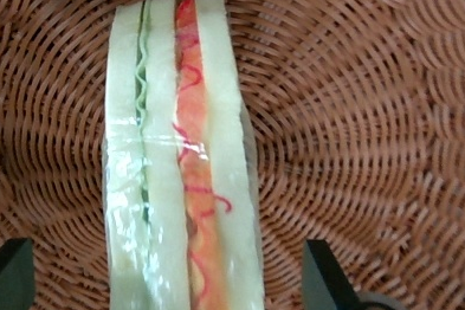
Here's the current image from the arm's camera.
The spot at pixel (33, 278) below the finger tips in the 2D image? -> Yes.
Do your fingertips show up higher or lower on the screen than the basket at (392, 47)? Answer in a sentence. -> The fingertips are lower in the photo.
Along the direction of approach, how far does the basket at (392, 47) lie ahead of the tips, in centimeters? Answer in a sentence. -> Looking down the gripper's axis, the fingertips are behind the basket at (392, 47) by 5.5 centimeters.
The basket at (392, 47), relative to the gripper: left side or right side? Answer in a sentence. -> Horizontally, the basket at (392, 47) is offset from the gripper to the right.
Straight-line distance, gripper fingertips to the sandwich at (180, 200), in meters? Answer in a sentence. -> Distance from the claw tips to the sandwich at (180, 200) is estimated at 0.023 meters.
